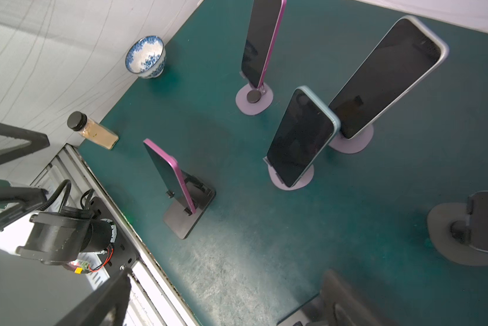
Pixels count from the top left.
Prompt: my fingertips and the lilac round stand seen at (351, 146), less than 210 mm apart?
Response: no

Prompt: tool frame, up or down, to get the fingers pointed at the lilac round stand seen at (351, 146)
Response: down

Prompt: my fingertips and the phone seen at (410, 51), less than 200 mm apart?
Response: no

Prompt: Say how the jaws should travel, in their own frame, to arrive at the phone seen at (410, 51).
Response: 220 mm to the right / 100 mm up / 206 mm forward

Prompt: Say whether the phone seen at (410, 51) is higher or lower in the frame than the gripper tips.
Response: higher

